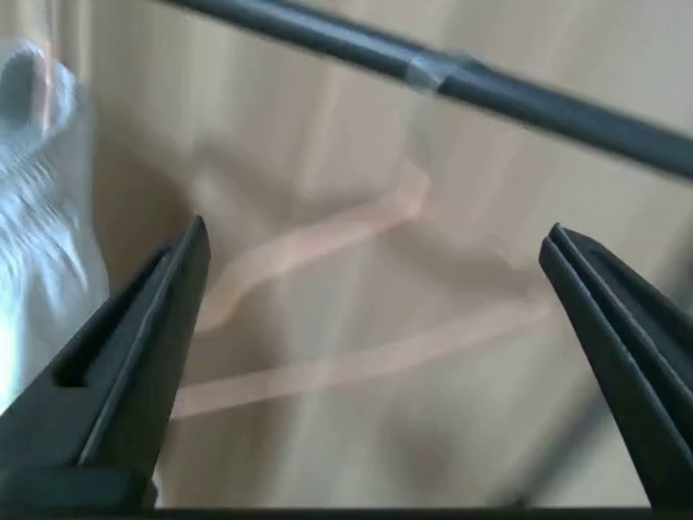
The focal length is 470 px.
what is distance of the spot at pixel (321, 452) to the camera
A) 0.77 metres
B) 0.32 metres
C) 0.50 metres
A) 0.77 metres
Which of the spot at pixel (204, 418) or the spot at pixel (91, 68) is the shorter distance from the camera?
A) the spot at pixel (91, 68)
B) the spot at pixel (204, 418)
A) the spot at pixel (91, 68)
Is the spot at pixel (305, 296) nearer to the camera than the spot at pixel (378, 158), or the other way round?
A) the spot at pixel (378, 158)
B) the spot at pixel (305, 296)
A) the spot at pixel (378, 158)
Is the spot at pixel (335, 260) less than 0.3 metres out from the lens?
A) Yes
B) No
B) No
